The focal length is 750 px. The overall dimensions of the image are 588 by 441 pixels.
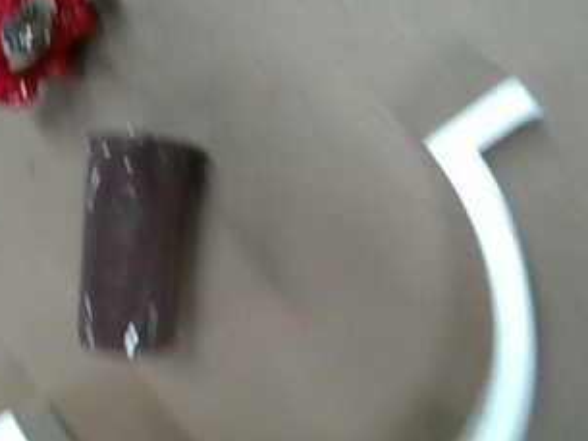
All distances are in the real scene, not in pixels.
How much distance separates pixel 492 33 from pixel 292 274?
8.5 cm

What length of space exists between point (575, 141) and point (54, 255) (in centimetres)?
15.8

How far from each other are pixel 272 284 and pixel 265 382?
0.099 ft

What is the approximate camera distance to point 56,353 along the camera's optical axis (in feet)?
0.794

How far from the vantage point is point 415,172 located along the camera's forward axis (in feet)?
0.689

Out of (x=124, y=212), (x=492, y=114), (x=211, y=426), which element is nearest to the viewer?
(x=492, y=114)

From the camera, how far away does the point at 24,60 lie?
0.663 ft

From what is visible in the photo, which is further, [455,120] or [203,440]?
[203,440]

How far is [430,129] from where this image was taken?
0.208 m

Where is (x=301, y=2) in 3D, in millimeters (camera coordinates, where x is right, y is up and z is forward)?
(2, 61, 212)

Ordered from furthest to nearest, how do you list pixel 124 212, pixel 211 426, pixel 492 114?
pixel 211 426 > pixel 124 212 > pixel 492 114

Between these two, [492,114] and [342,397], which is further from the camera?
[342,397]

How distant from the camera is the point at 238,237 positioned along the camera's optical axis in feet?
0.734

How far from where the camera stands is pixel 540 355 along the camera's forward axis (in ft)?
0.683

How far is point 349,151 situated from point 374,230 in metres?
0.023

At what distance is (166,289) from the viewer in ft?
0.713

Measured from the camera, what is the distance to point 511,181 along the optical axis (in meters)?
0.205

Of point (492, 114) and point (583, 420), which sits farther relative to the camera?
point (583, 420)

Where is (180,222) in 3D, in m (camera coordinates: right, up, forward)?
(-0.034, -0.001, 0.221)

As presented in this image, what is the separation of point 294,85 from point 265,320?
0.070 m

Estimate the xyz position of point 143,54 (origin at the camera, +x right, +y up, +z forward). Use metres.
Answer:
(-0.046, 0.051, 0.224)

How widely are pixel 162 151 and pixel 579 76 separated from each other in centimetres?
11.0

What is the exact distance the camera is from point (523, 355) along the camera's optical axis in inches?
7.53
